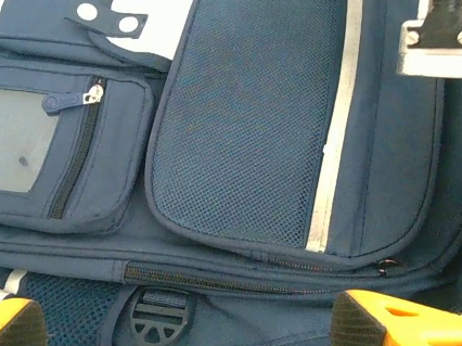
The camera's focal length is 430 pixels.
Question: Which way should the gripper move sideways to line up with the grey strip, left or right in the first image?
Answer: right

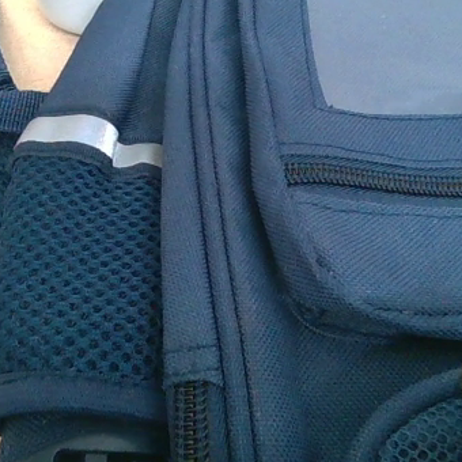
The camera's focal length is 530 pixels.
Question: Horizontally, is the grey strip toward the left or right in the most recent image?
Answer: left

